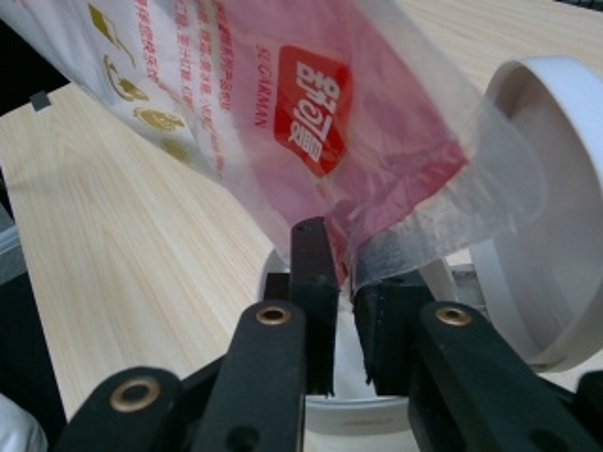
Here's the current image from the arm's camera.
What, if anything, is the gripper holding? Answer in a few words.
A pink and clear bag
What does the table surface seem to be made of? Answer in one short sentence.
It seems to be made of light wood or a wood-look laminate.
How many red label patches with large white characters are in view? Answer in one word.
One
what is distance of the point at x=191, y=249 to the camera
32 centimeters
